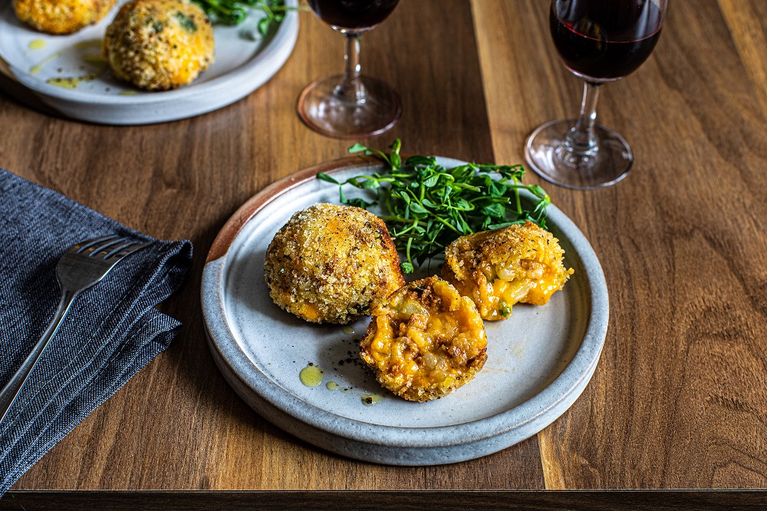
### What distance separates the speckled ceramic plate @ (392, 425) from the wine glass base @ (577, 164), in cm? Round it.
~26 centimetres

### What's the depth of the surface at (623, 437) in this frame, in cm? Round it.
About 57 centimetres.

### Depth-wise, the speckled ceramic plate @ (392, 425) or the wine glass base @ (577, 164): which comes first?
The speckled ceramic plate is nearer the lens.

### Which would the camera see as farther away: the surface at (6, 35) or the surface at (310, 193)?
the surface at (6, 35)

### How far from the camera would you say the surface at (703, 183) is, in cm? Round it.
The surface at (703, 183) sits about 73 centimetres away.

